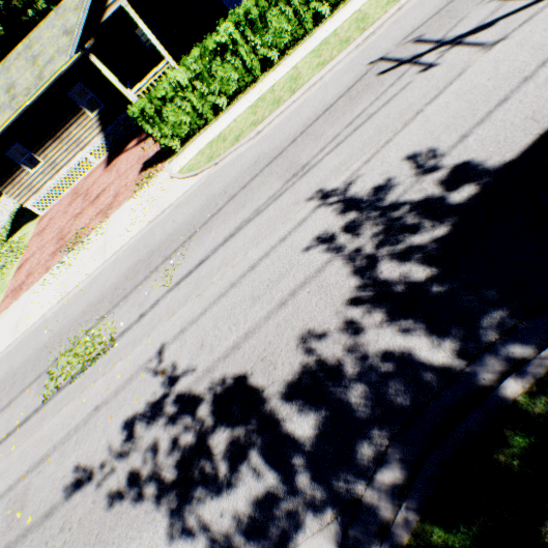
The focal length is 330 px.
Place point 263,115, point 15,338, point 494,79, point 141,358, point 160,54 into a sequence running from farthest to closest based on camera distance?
point 160,54 > point 15,338 > point 263,115 > point 141,358 > point 494,79

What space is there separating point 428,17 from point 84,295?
478 inches

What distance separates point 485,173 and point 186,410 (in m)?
5.69

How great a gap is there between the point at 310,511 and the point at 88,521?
3.83 meters

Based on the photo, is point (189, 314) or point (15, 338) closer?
point (189, 314)

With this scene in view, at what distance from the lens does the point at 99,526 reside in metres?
5.15

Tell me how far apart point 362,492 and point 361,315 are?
1.98 m

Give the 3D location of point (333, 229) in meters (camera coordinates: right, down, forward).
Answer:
(1.04, -0.79, 5.69)

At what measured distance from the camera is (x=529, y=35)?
5457mm

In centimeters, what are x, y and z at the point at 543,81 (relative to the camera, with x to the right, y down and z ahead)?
(413, -296, 479)

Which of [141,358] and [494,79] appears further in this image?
[141,358]

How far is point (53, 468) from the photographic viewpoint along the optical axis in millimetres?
6552

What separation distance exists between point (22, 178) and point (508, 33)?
78.9 ft

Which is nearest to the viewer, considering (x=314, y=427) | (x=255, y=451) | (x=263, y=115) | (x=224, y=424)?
(x=314, y=427)

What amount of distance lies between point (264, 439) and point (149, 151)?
1485 cm

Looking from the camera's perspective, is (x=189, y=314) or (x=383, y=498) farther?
(x=189, y=314)

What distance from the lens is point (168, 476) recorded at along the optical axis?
492 centimetres

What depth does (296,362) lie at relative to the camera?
4.68 m

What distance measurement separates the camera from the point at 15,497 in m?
6.76

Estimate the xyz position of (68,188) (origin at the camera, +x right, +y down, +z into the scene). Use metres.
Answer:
(-13.44, -5.73, 21.89)

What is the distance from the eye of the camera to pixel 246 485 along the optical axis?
4.18 metres

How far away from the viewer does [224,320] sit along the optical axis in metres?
6.02

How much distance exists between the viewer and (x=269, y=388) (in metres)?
4.70
